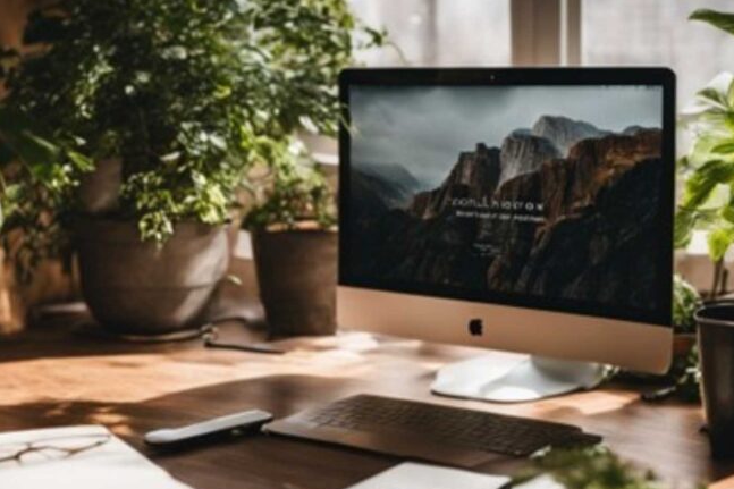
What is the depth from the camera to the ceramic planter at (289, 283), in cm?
248.0
